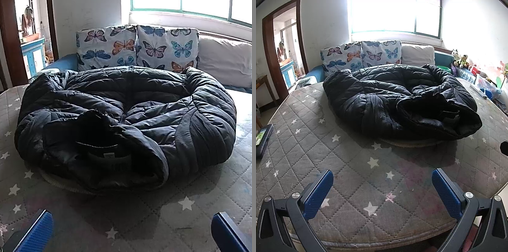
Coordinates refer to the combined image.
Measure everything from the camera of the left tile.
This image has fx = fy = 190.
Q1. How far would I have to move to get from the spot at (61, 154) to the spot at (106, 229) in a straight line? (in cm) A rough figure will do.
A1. Around 12 centimeters.

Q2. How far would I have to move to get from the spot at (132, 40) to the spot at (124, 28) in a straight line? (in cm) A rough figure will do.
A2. Around 14 centimeters.

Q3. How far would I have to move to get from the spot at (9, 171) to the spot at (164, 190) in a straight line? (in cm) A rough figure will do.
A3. Around 30 centimeters.

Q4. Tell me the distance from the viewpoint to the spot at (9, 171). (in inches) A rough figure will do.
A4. It's roughly 13 inches from the lens.

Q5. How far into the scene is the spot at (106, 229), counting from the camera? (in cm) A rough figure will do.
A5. The camera is 22 centimeters from the spot at (106, 229).

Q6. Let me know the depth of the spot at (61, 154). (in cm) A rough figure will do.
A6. That's 24 centimeters.

